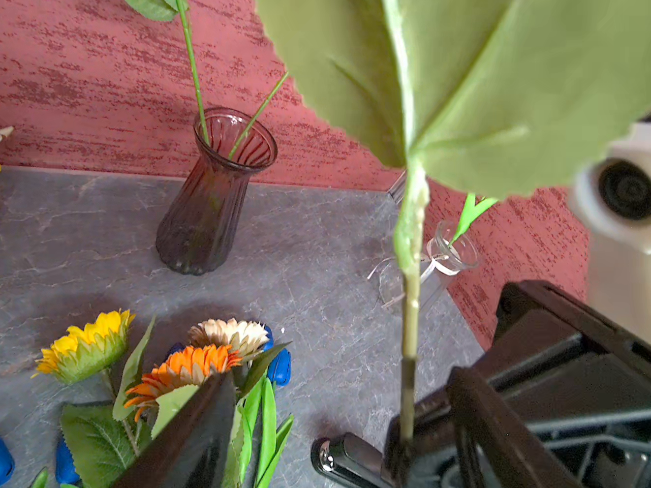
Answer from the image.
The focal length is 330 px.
- Give the straight-line distance between the stem near (235, 145) and the tool tip. Tell me briefly.
- About 340 millimeters straight-line.
